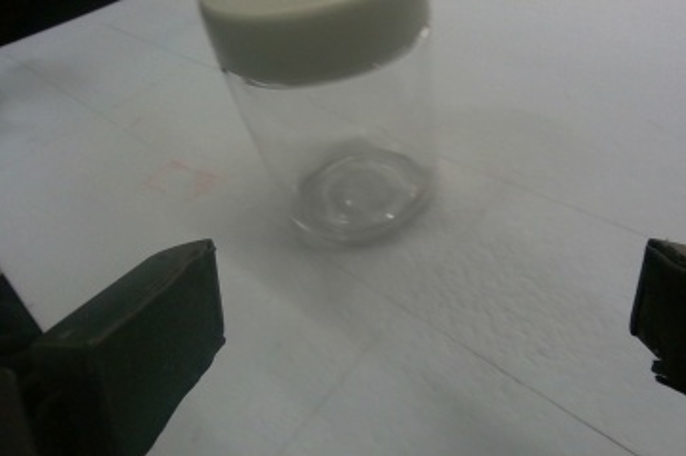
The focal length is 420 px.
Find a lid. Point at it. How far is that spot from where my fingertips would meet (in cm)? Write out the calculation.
Where the fingertips would meet: pixel (420, 252), depth ~ 11.2 cm
Lid: pixel (287, 42), depth ~ 12.8 cm
Forward = object depth - fingertip depth = 12.8 - 11.2 = 1.6 cm
Right of the fingertips ~ -4.0 cm
Down from the fingertips ~ -6.4 cm
Distance = sqrt(forward**2 + right**2 + down**2) = sqrt(1.6**2 + (-4.0)**2 + (-6.4)**2) = 7.7 cm
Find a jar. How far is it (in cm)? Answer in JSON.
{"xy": [323, 60], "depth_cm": 13.2}
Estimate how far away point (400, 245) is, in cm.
20.4
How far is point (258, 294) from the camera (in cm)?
19.5
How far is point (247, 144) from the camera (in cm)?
27.7
